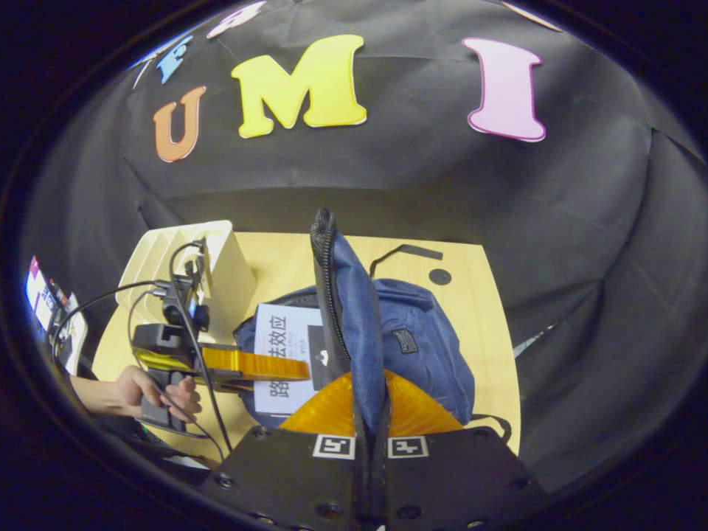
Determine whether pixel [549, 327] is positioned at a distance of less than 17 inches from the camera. no
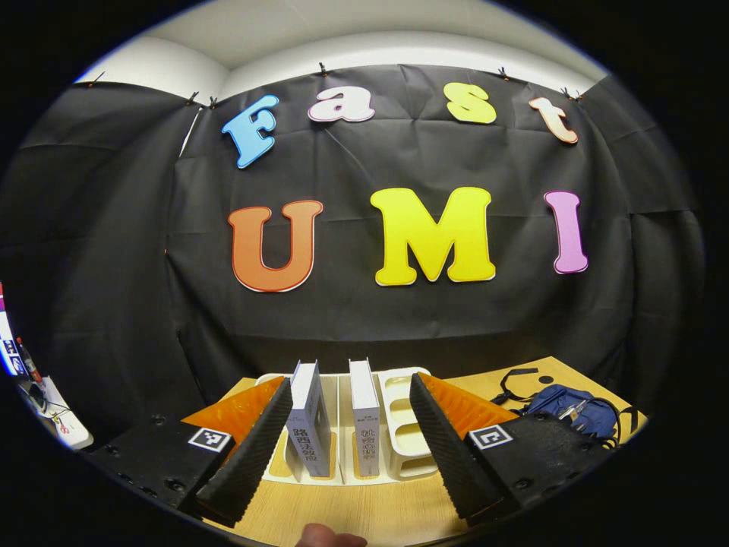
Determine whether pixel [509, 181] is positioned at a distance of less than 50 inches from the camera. yes
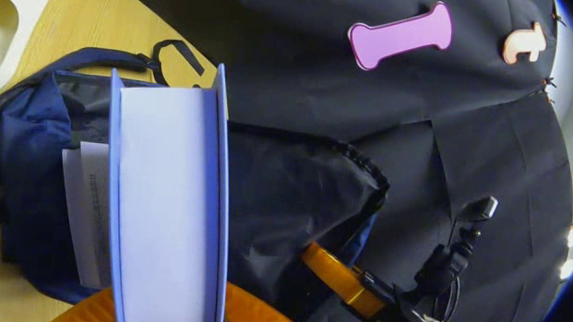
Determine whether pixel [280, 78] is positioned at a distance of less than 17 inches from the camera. no
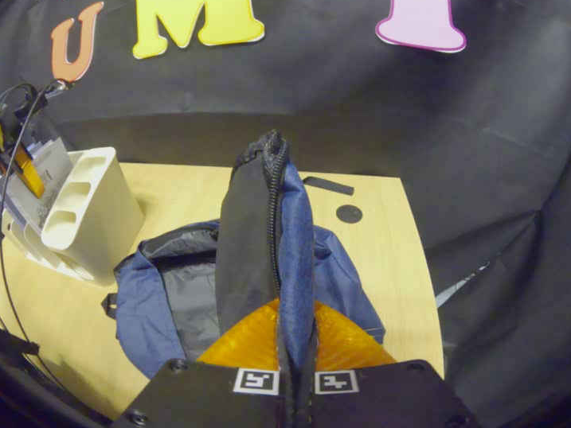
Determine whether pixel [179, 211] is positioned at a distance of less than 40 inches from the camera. yes
